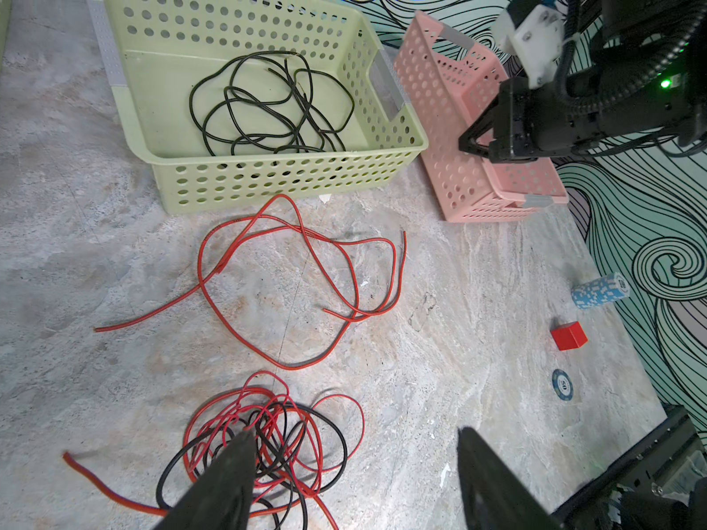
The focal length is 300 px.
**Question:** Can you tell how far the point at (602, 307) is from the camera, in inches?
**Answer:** approx. 21.5 in

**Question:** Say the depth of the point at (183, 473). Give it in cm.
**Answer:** approx. 21.9 cm

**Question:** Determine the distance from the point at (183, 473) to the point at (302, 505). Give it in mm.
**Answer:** approx. 95 mm

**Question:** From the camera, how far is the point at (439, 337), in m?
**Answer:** approx. 0.362 m

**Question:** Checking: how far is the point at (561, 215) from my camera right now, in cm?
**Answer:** approx. 60.7 cm

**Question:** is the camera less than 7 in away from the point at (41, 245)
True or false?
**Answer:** false

